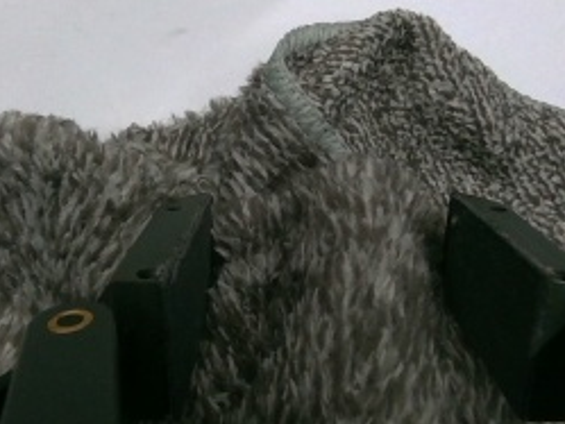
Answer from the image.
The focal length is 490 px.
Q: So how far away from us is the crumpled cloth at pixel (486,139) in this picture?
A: About 101 mm from the camera.
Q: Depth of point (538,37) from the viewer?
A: Roughly 141 mm.
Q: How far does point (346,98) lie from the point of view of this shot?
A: The camera is 104 mm from point (346,98).
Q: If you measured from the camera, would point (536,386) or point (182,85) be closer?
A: Going with point (536,386).
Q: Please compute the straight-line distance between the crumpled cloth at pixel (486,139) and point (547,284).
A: I'd say 47 mm.
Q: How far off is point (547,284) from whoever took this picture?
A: Roughly 62 mm from the viewpoint.
